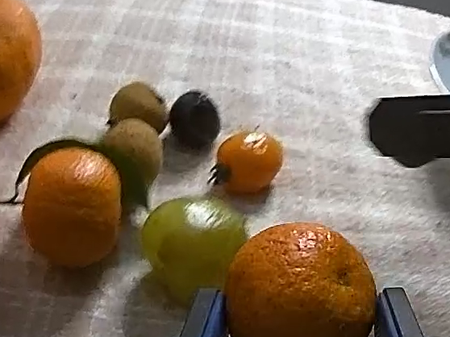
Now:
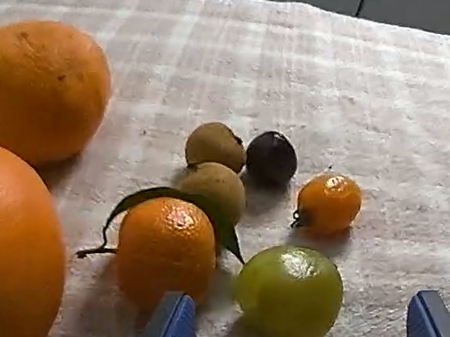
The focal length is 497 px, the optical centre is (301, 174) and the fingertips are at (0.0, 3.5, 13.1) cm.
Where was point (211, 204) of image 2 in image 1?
[122, 156]
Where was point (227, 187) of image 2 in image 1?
[141, 141]
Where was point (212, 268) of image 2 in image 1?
[117, 219]
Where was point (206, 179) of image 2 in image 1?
[120, 133]
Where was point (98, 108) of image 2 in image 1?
[27, 71]
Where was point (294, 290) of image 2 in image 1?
[194, 241]
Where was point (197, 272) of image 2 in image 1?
[101, 222]
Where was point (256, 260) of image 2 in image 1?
[160, 210]
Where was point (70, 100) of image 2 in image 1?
out of view
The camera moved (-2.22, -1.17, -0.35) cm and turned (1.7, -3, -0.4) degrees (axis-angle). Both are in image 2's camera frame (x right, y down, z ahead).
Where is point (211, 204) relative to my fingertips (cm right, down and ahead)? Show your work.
Match in image 1: (122, 156)
Lens distortion: too large to triangulate
Estimated depth ~ 18.1 cm
Right of the camera = (x - centre x) * depth / focal length = (211 - 301) * 18.1 / 497 = -3.3 cm
Down from the camera = (y - centre y) * depth / focal length = (204 - 174) * 18.1 / 497 = 1.1 cm
Offset = (right, down, depth) - fingertips = (-3.3, 1.1, 18.1) - (0.0, 3.5, 13.1) = (-3.3, -2.4, 5.0) cm
Between the fingers? no
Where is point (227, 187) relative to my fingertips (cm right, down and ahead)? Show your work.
Match in image 1: (141, 141)
Lens distortion: too large to triangulate
Estimated depth ~ 18.7 cm
Right of the camera = (x - centre x) * depth / focal length = (227 - 301) * 18.7 / 497 = -2.8 cm
Down from the camera = (y - centre y) * depth / focal length = (187 - 174) * 18.7 / 497 = 0.5 cm
Offset = (right, down, depth) - fingertips = (-2.8, 0.5, 18.7) - (0.0, 3.5, 13.1) = (-2.8, -3.0, 5.6) cm
Between the fingers? no
